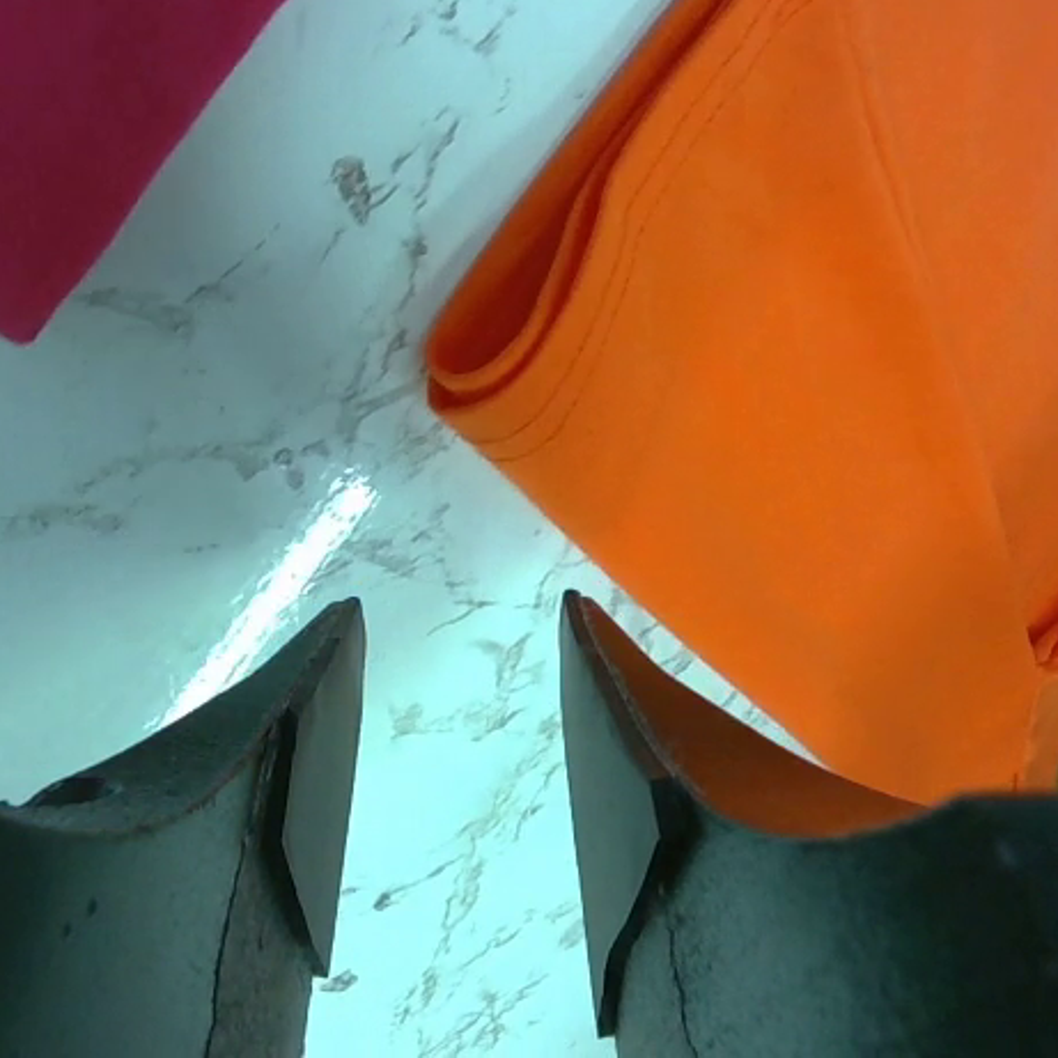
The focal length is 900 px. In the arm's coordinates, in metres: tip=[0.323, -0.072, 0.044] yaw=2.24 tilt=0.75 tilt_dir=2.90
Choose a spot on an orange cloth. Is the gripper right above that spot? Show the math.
Orange cloth: at (818, 336)
Spot straight below the gripper: (363, 551)
Offset right in the image ≈ 0.128 m
Offset up in the image ≈ 0.023 m
Image right, in the arm's axes = (cos(yaw), sin(yaw)) = (cos(2.24), sin(2.24)) = (-0.620, 0.784)
Image up, in the arm's axes = (-sin(yaw), cos(yaw)) = (-0.784, -0.620)
Move = offset right * image right + offset up * image up = 0.128 * (-0.620, 0.784) + 0.023 * (-0.784, -0.620) = (-0.097, 0.086) m
New position = tip + move = (0.323, -0.072) + (-0.097, 0.086) = (0.226, 0.014) m
Length of the move = sqrt((-0.097)^2 + 0.086^2) = 0.130 m
Lined up (within 0.02 m)? 0.130 >= 0.02, so no
